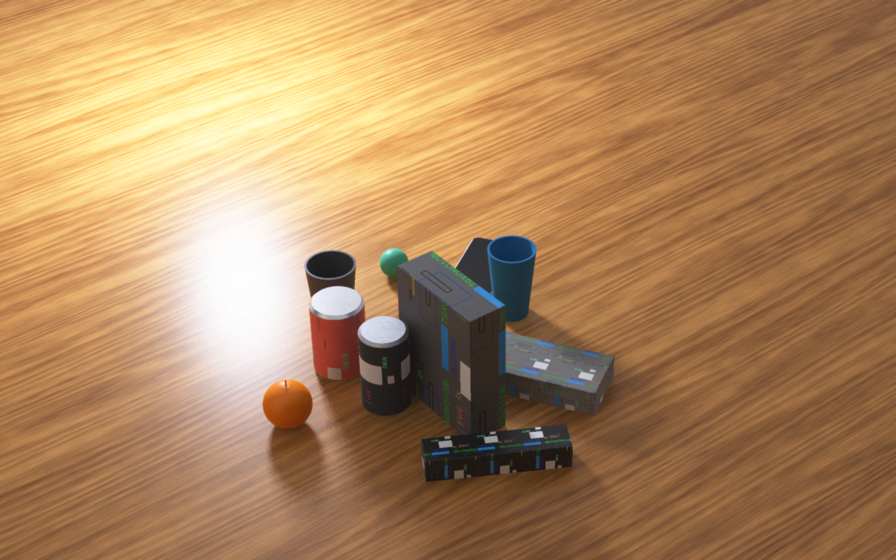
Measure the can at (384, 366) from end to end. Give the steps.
True size ≈ 13.3 cm
Edges: (382, 316), (386, 415)
Size in the image = √((386 - 382)² + (415 - 316)²) = 99 px
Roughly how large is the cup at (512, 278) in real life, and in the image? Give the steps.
True size ≈ 12.2 cm
Edges: (512, 235), (512, 321)
Size in the image = 321 - 235 = 86 px
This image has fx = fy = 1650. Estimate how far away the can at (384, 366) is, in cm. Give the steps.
Depth = focal length · true size / size in the image = 1650 · 13.3 / 99 = 221.7 cm
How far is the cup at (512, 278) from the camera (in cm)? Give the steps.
Depth = focal length · true size / size in the image = 1650 · 12.2 / 86 = 234.1 cm
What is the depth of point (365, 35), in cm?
306.8
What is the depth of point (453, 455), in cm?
205.5
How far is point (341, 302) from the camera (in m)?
2.194
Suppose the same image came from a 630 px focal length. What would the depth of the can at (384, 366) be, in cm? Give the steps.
Depth = focal length · true size / size in the image = 630 · 13.3 / 99 = 84.6 cm
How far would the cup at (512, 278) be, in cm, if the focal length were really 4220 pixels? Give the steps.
Depth = focal length · true size / size in the image = 4220 · 12.2 / 86 = 598.7 cm
